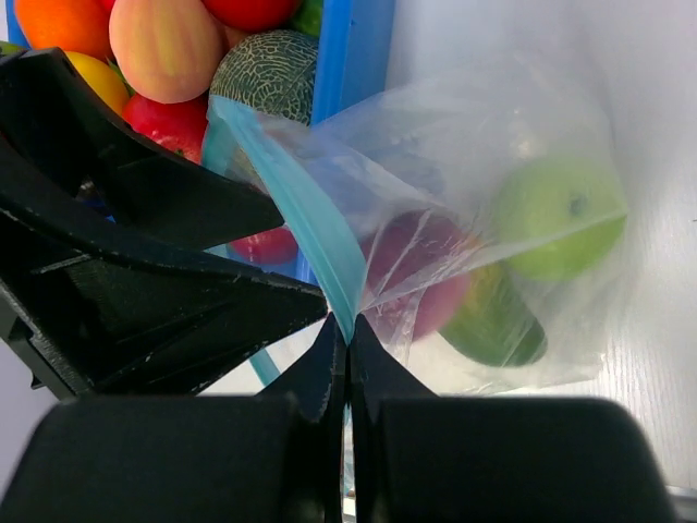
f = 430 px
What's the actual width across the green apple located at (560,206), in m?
0.083
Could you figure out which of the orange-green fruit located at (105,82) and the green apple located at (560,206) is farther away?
orange-green fruit
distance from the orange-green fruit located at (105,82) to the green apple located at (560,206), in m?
0.351
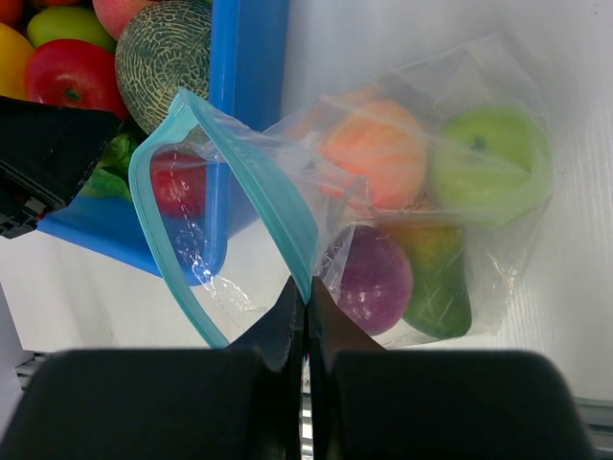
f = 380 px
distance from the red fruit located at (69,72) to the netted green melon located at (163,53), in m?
0.090
